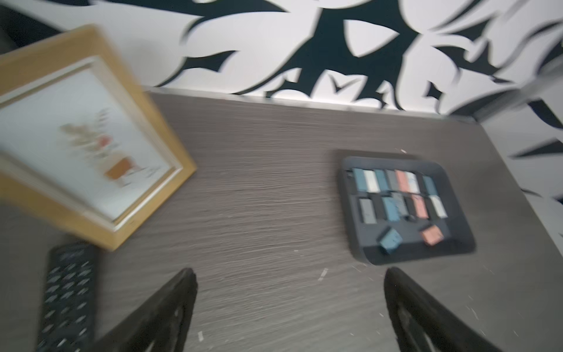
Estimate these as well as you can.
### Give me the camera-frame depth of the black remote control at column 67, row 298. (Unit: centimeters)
22.0 cm

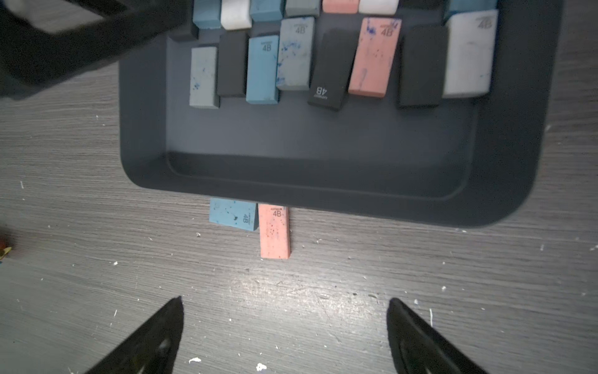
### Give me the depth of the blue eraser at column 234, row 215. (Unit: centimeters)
18.0 cm

